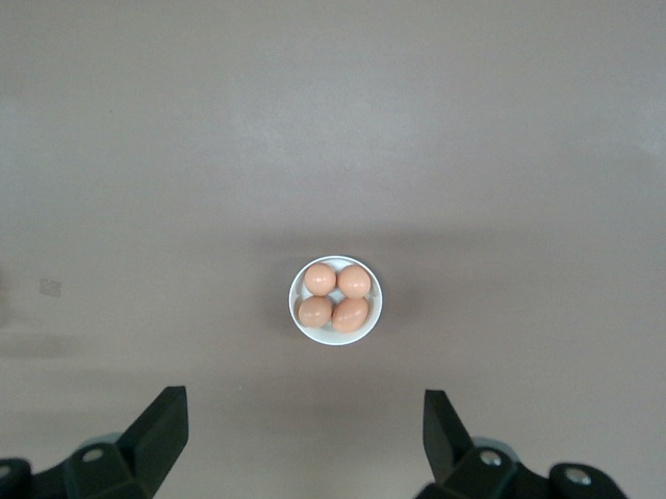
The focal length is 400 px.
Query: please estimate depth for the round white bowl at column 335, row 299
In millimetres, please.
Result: 532
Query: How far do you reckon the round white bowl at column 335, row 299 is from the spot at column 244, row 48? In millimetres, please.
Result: 343
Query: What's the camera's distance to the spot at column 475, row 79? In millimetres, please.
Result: 510
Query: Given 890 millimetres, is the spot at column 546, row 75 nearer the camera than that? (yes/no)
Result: yes
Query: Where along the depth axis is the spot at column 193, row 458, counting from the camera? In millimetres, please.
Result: 607
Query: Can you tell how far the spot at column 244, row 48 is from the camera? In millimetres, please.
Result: 506
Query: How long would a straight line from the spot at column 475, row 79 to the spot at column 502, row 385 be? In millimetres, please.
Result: 425
